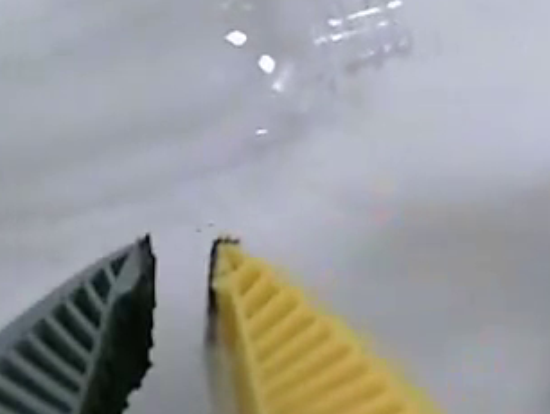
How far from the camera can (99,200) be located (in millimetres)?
192

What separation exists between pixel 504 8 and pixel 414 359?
95 mm

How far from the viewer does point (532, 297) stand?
0.708 feet

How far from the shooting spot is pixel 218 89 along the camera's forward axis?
182 mm

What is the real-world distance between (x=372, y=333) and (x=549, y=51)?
0.273ft

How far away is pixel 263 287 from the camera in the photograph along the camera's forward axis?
0.426 feet

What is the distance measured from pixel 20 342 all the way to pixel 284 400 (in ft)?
0.116

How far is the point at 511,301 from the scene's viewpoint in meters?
0.216

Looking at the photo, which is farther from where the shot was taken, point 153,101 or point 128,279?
point 153,101

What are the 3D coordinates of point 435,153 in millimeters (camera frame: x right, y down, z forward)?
(38, -13, 194)

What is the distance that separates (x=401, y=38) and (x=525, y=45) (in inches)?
1.10

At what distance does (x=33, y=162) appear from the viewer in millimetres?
186

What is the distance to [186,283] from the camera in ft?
0.672

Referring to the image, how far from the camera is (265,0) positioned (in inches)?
6.81

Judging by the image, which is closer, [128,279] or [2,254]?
[128,279]

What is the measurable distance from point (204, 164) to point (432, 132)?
54mm

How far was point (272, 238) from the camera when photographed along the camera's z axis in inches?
7.91

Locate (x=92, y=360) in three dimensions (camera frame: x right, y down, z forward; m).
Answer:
(-0.023, 0.020, 0.105)

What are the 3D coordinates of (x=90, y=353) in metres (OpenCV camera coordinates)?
(-0.024, 0.019, 0.107)
